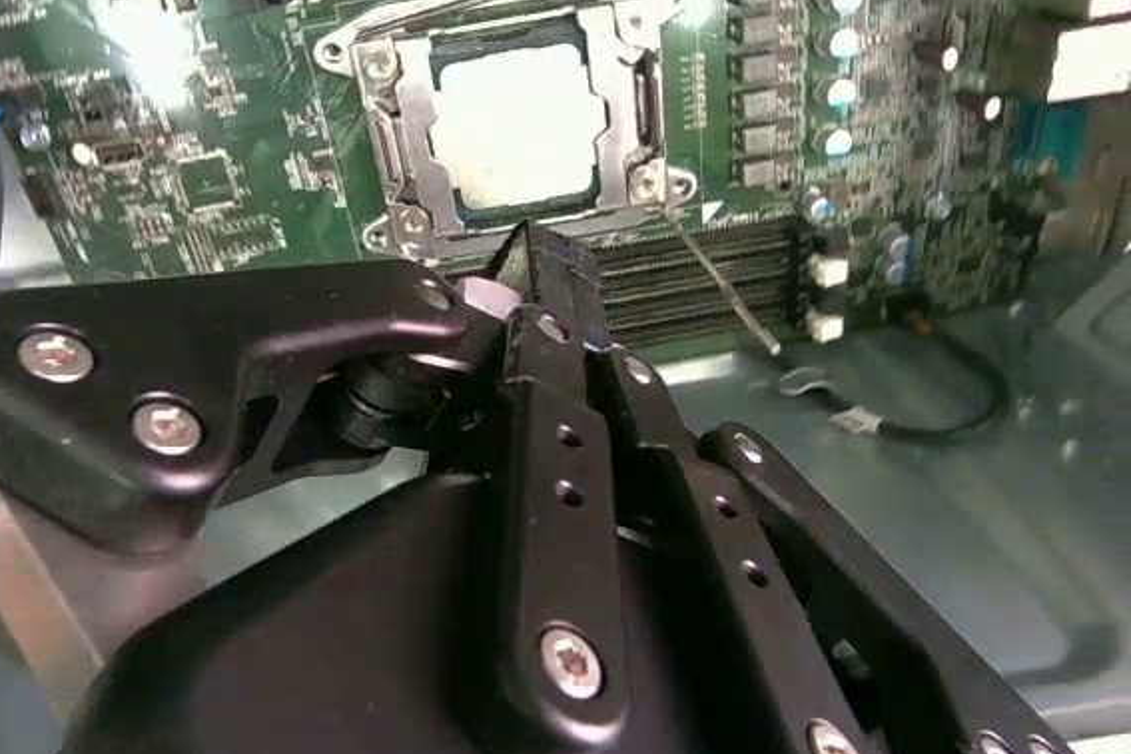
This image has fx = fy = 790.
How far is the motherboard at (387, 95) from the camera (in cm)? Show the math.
Physical span ~ 29.4 cm
Edge pixels: (4, 95), (1088, 95)
Span in pixels = 1088 - 4 = 1084 px
Distance from the camera = focal length * physical span / span in pixels = 790 * 29.4 / 1084 = 21.4 cm
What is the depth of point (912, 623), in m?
0.10
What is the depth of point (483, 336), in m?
0.12
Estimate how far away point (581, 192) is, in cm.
23.9
